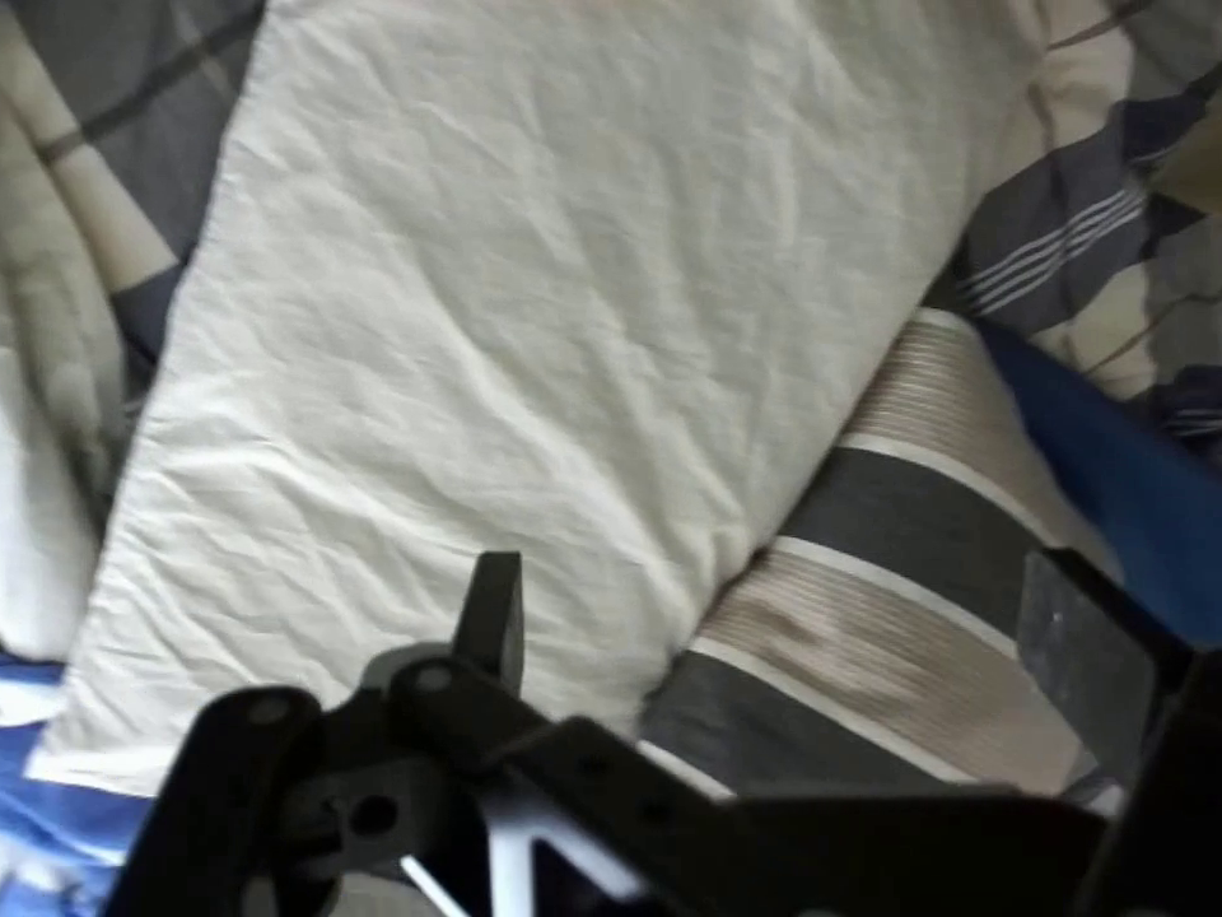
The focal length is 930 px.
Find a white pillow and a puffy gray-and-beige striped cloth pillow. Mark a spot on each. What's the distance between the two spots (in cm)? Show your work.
White pillow: at (579, 237), depth ≈ 49.2 cm
Puffy gray-and-beige striped cloth pillow: at (852, 683), depth ≈ 56.0 cm
Difference in the image plane ≈ 29.9 cm
Depth difference = 56.0 - 49.2 = 6.8 cm
Straight-line distance = sqrt(difference in the image plane^2 + depth difference^2) = sqrt(29.9^2 + 6.8^2) = 30.7 cm
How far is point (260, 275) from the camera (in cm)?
47.9
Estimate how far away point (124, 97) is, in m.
0.500
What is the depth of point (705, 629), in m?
0.620
